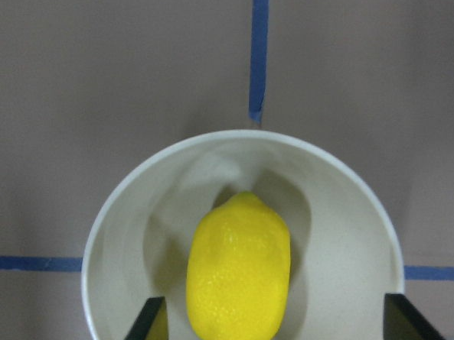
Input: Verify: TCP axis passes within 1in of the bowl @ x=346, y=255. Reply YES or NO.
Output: NO.
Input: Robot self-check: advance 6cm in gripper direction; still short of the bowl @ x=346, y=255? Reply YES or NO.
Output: NO.
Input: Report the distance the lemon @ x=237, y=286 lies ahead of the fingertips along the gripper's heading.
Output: 1.9cm.
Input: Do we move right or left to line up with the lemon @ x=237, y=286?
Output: Left.
